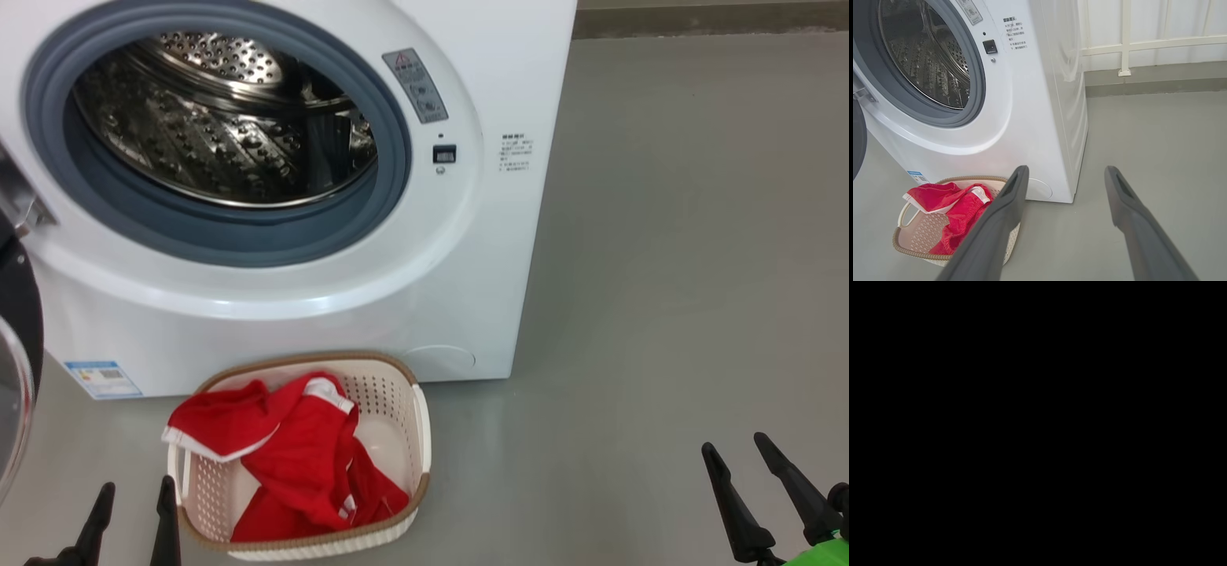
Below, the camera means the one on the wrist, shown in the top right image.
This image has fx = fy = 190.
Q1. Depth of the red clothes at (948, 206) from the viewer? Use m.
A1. 0.516 metres

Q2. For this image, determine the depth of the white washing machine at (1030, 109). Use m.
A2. 0.372 metres

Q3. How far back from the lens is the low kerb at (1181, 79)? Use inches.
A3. 34.2 inches

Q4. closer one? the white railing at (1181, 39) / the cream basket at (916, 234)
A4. the cream basket

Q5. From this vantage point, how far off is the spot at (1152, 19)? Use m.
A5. 0.882 metres

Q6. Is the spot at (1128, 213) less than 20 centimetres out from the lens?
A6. yes

